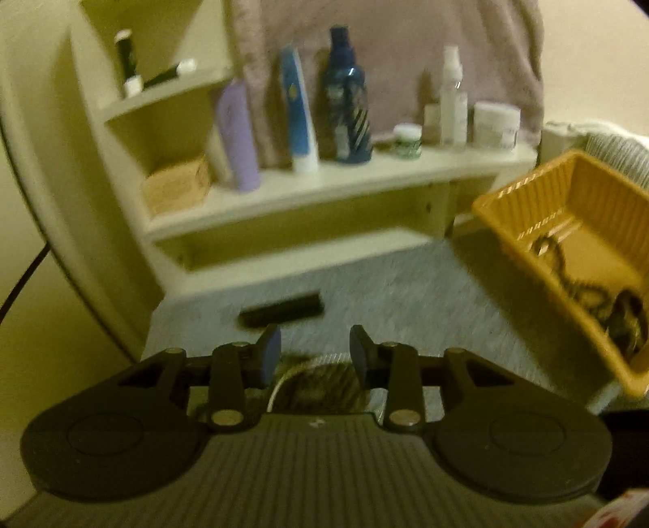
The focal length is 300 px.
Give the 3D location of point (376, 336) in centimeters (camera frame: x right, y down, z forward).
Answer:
(5.0, 6.6, 24.5)

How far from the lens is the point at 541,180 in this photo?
28.5cm

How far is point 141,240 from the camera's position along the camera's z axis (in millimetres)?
264

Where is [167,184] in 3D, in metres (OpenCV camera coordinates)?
(-0.147, -0.071, 0.267)

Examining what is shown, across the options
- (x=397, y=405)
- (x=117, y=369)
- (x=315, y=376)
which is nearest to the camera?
(x=397, y=405)

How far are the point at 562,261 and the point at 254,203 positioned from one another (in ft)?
1.098

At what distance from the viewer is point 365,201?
39.2 centimetres

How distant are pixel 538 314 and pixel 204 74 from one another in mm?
358

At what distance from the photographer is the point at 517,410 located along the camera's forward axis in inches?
2.10

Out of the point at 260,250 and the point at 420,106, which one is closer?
the point at 420,106

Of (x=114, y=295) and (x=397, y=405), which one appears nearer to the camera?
(x=397, y=405)

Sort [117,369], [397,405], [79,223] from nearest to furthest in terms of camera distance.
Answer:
[397,405]
[79,223]
[117,369]

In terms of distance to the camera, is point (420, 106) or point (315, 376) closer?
point (315, 376)

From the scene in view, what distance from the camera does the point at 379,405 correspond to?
0.195 m

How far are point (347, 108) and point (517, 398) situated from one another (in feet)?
0.917

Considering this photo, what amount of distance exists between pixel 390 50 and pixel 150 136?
0.285m

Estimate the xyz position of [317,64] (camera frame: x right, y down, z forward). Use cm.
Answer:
(0.0, -19.9, 26.8)

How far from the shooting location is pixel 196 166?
0.275 meters

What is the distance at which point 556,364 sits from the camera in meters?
0.182

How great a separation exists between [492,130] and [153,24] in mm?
400

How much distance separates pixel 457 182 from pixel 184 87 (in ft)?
0.926

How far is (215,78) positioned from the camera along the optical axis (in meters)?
0.199

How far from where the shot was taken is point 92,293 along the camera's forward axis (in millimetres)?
348
